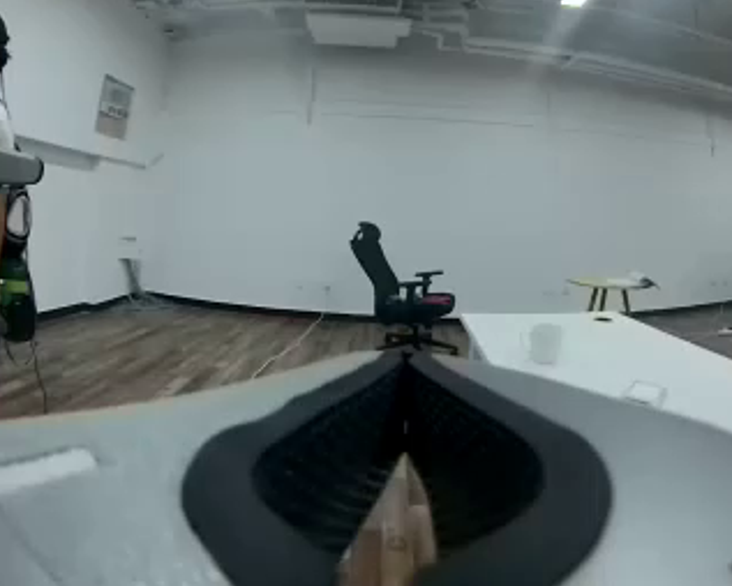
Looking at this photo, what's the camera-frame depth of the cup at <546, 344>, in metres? I'd estimate 0.743 m.
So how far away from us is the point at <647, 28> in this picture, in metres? Approximately 2.359 m.
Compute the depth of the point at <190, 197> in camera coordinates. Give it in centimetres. 335.9 cm.
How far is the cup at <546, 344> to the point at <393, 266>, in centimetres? My estimate is 262.3 cm.
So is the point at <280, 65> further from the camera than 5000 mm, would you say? no
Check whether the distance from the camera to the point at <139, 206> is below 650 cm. yes
